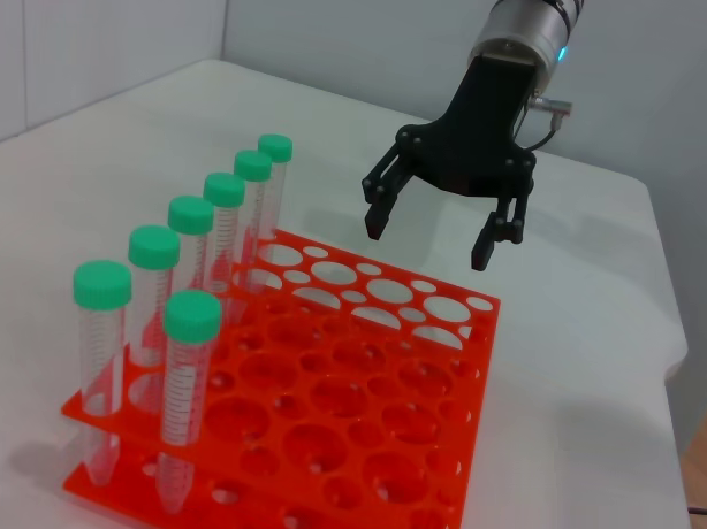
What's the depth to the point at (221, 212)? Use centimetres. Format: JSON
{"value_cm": 36}

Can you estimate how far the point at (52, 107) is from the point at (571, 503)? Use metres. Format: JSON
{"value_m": 0.56}

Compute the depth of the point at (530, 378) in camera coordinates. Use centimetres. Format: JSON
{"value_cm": 47}

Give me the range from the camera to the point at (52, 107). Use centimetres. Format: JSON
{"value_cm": 66}

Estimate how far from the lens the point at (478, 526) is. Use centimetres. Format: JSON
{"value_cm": 35}

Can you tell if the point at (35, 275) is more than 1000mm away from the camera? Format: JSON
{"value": false}

